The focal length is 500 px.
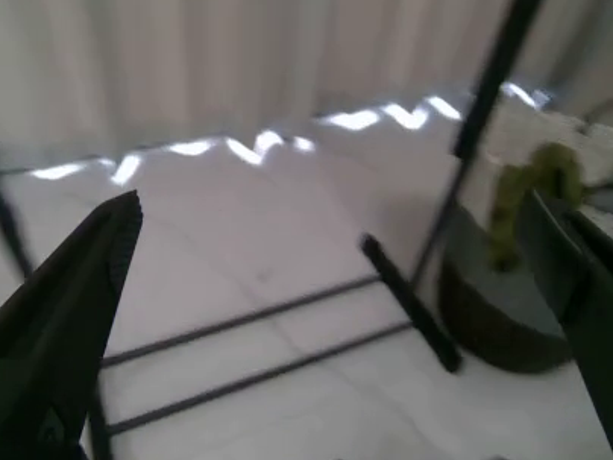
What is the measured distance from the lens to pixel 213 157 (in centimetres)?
148.4

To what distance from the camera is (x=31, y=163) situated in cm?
129.5

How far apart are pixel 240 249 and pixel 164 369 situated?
361 millimetres

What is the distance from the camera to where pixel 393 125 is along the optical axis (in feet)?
5.630

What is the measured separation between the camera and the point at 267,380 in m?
1.023

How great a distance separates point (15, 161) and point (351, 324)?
967 millimetres

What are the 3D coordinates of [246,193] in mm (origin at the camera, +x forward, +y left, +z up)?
(1397, 171, 104)

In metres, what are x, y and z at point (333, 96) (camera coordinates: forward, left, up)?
(1.559, -0.083, 0.423)

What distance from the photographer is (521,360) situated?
3.471ft

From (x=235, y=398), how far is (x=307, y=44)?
0.928 m

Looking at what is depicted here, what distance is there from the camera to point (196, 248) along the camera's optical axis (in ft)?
4.066

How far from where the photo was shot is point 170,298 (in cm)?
112.8

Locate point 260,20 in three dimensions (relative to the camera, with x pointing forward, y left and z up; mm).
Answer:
(1241, 118, 534)

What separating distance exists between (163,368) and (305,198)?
0.621 m

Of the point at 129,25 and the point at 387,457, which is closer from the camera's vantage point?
the point at 387,457

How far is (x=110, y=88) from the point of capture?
4.040ft

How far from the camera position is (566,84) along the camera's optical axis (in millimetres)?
1684

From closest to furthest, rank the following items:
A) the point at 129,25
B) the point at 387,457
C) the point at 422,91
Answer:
the point at 387,457
the point at 129,25
the point at 422,91

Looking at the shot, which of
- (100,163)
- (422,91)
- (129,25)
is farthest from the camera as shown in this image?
(422,91)

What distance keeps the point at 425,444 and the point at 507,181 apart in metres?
0.533

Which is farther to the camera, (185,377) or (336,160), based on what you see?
(336,160)

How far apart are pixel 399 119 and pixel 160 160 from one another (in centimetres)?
83.4

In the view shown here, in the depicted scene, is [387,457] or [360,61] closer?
[387,457]
